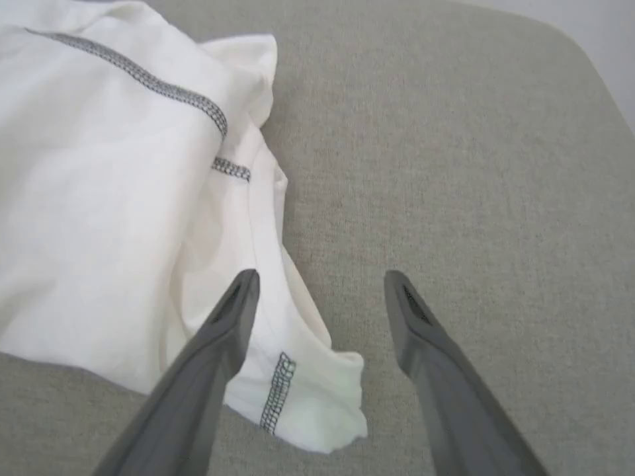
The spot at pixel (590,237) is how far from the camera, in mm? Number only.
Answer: 216
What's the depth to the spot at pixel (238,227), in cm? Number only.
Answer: 16.1
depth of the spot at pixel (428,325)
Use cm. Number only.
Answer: 8.4
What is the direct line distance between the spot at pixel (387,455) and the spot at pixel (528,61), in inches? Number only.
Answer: 14.8
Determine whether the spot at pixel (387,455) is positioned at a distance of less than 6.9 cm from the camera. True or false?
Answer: False.
